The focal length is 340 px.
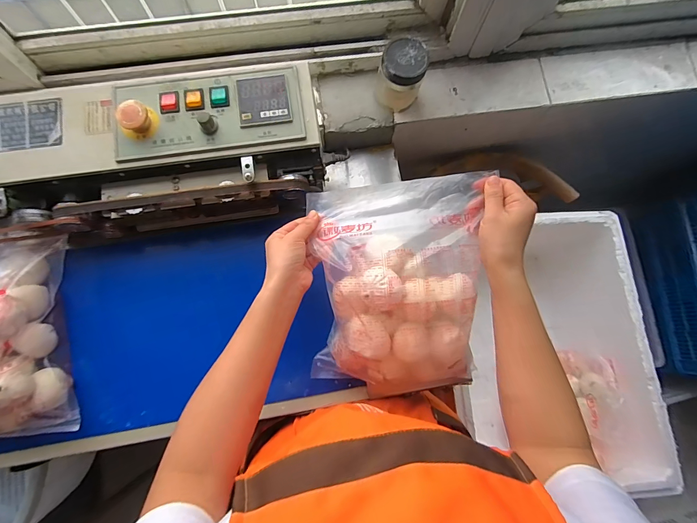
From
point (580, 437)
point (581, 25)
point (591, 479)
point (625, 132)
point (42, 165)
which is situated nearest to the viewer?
point (591, 479)

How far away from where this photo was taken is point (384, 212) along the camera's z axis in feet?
1.444

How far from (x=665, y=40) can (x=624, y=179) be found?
0.631 metres

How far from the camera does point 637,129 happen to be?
3.625ft

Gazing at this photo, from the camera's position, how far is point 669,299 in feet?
3.828

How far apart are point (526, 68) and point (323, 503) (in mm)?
827

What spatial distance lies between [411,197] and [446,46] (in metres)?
0.420

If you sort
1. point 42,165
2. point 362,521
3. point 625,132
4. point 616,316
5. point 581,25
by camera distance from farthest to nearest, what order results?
point 625,132
point 616,316
point 581,25
point 42,165
point 362,521

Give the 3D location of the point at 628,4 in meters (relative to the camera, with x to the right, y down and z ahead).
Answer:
(0.511, -0.471, 0.630)

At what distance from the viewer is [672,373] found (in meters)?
1.200

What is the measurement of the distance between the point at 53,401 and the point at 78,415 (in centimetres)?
3.6

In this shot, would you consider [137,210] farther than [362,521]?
Yes

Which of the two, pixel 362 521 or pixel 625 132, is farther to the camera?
pixel 625 132

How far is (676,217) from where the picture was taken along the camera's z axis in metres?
1.114

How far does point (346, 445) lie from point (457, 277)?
228mm

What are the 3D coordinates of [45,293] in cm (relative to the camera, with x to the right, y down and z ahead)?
(-43.9, 4.6, 48.3)

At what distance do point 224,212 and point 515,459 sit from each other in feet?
1.586

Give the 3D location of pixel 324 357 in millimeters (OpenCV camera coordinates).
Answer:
(-36, 138, 491)

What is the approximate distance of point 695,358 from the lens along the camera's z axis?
1.125 metres

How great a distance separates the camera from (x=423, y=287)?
40.8 cm

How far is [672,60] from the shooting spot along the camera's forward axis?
2.315 feet

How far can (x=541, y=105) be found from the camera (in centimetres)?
68.9
